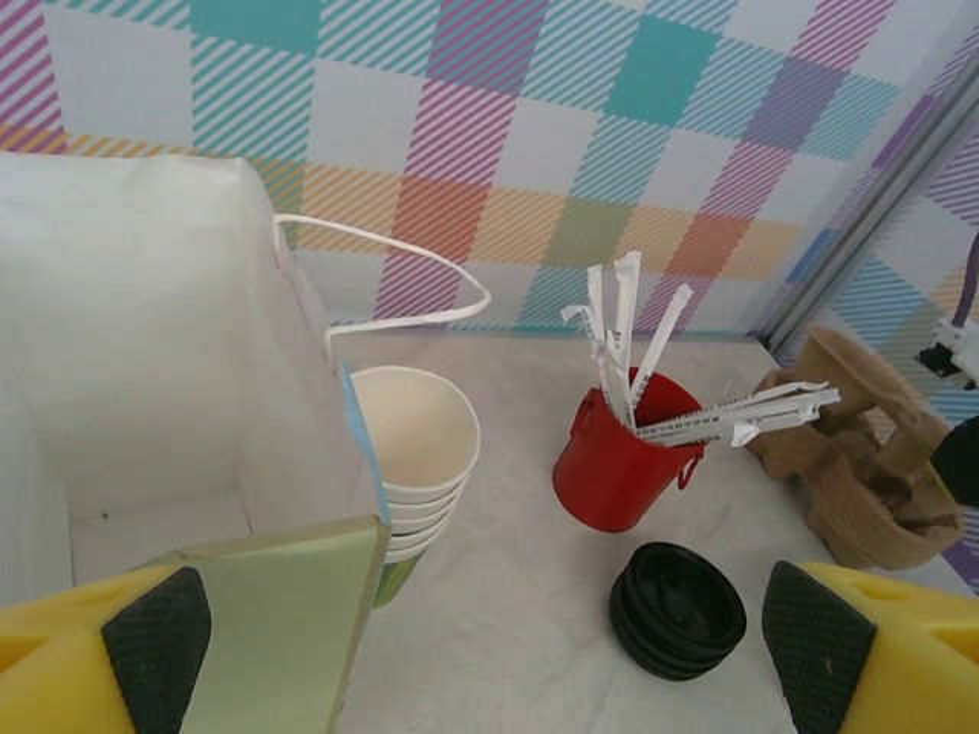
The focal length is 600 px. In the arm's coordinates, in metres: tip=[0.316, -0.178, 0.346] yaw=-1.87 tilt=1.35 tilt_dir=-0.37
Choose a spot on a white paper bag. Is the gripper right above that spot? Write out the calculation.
White paper bag: pixel (139, 384)
Going straight down, the gripper lands: below the image
Gap right in the image ≈ -0.147 m
Gap up in the image ≈ 0.212 m
Image right, in the arm's axes = (cos(yaw), sin(yaw)) = (cos(-1.87), sin(-1.87)) = (-0.295, -0.956)
Image up, in the arm's axes = (-sin(yaw), cos(yaw)) = (0.956, -0.295)
Move = gap right × image right + gap up × image up = -0.147 × (-0.295, -0.956) + 0.212 × (0.956, -0.295) = (0.246, 0.078) m
Target = tip + move = (0.316, -0.178) + (0.246, 0.078) = (0.562, -0.100) m
Distance to move = √(0.246² + 0.078²) = 0.258 m
Lined up (within 0.02 m)? 0.258 ≥ 0.02, so no
